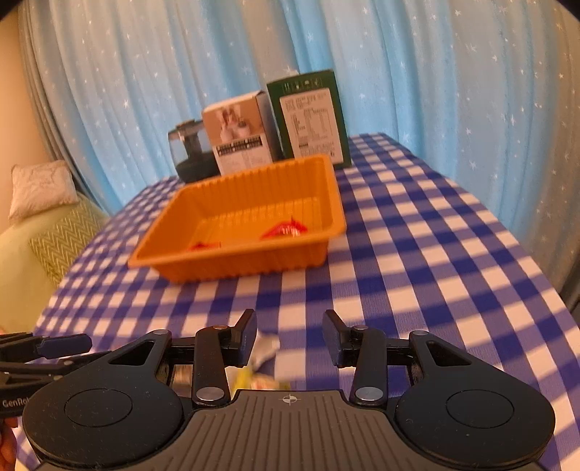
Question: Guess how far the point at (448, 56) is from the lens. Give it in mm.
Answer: 516

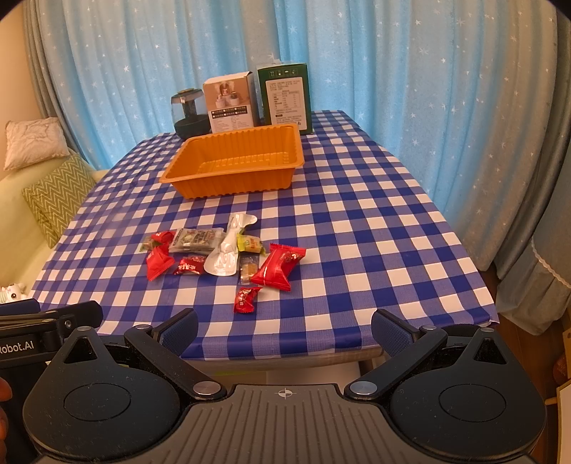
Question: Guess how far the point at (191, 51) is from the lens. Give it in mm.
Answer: 814

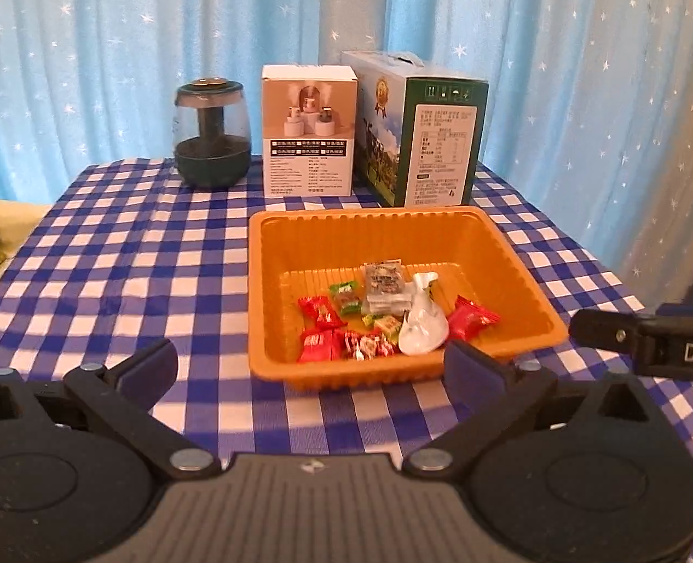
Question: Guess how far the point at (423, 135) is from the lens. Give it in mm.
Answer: 504

